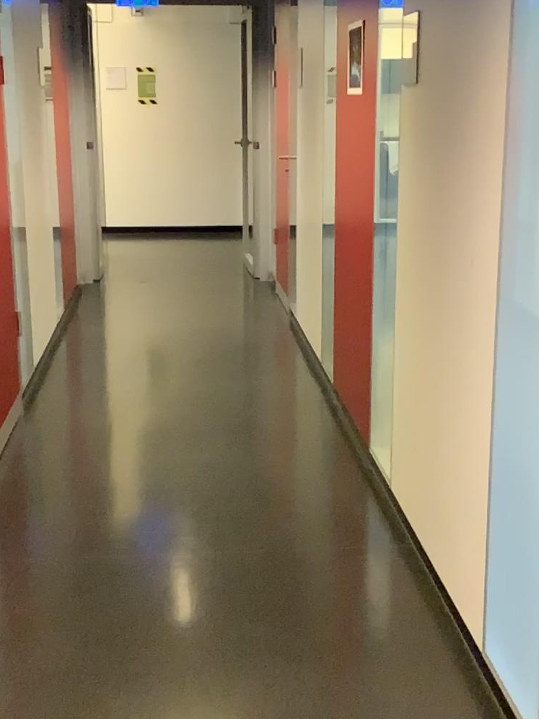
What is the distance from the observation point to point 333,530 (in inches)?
154

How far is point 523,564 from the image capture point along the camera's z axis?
8.32 feet

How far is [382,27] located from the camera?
4211mm

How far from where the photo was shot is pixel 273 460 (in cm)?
470

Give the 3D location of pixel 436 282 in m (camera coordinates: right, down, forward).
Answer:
(0.48, -0.22, 3.32)

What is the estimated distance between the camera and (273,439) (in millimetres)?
4981

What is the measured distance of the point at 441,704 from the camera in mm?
2822

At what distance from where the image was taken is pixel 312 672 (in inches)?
118

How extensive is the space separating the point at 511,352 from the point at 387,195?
186cm

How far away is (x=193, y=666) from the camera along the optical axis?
3.02 metres

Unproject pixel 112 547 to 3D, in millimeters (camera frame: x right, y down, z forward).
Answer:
(-517, 617, 3775)

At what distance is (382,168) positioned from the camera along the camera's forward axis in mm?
4430

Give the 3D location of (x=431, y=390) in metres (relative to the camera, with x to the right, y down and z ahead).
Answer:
(0.48, 0.09, 3.44)
